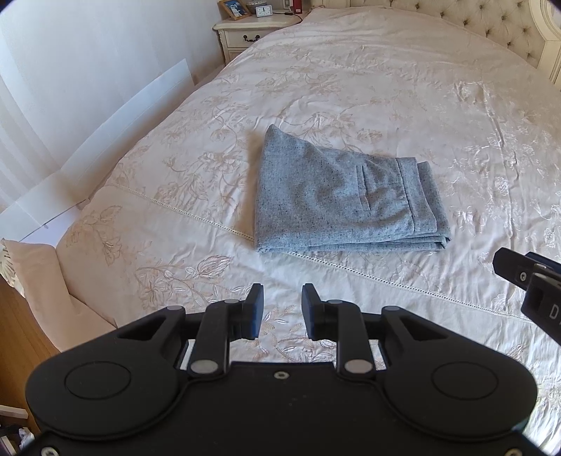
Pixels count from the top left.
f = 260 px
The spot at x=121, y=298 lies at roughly 14.7 inches from the camera.
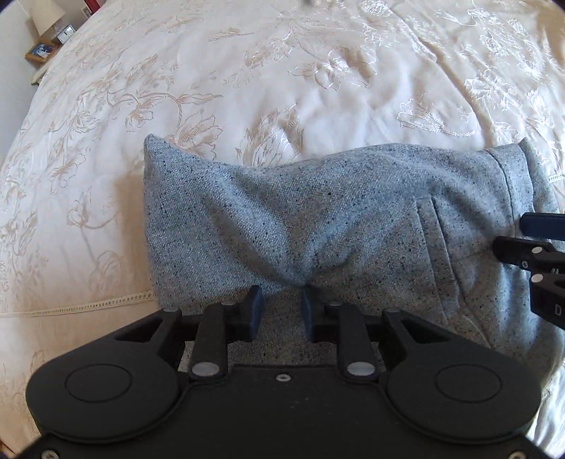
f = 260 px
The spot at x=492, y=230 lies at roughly 5.2 inches from the camera.
